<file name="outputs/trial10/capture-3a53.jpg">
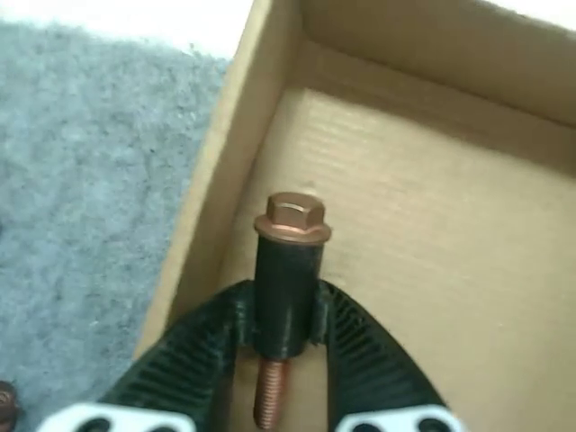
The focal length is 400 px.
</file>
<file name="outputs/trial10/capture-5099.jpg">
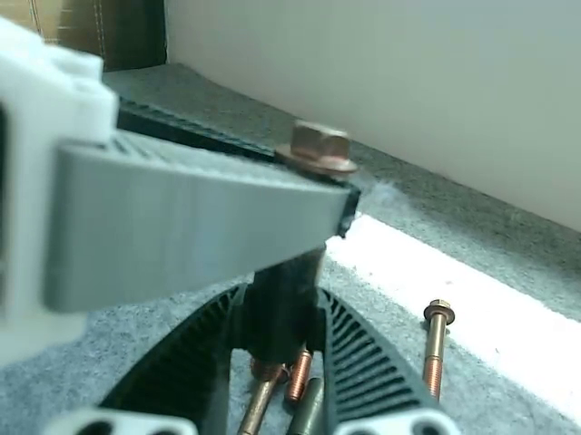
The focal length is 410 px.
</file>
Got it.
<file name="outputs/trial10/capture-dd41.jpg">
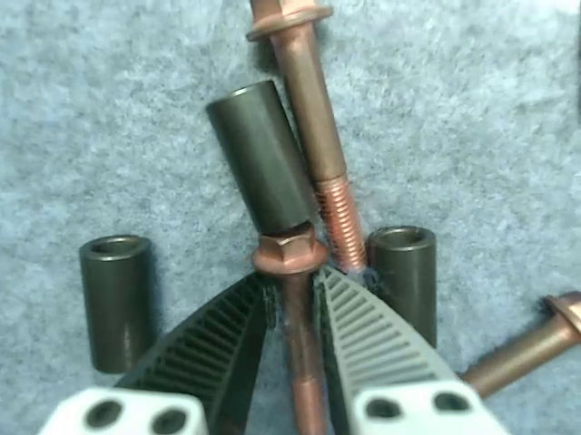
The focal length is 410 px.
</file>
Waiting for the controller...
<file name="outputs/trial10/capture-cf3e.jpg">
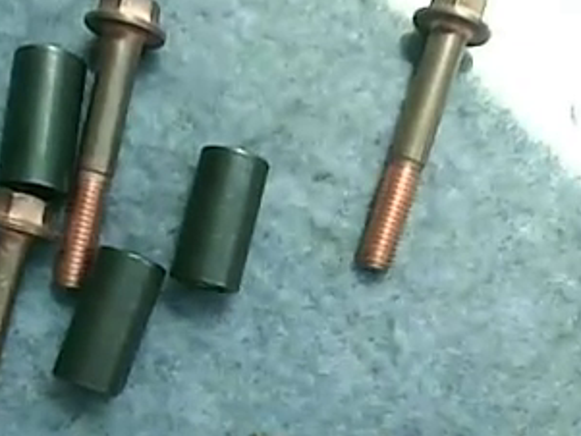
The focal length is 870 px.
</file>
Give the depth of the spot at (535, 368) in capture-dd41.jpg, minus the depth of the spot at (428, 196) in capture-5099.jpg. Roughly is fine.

-31 cm.

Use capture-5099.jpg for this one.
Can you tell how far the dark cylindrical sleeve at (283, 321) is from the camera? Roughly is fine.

11 cm.

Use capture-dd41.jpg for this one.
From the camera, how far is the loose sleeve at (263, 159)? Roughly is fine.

10 cm.

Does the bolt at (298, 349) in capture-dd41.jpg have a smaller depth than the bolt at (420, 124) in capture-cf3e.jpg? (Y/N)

Y.

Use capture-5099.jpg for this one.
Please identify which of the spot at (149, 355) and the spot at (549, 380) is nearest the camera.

The spot at (149, 355).

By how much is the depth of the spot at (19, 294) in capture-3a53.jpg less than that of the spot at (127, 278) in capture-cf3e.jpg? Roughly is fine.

6 cm.

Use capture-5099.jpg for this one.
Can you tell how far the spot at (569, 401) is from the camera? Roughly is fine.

24 cm.

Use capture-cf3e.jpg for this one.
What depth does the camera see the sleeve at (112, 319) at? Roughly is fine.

20 cm.

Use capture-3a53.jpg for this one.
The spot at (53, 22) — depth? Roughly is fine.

14 cm.

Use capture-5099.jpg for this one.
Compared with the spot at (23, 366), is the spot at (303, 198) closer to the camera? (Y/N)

Y.

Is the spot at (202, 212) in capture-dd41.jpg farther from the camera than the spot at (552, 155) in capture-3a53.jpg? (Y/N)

N.

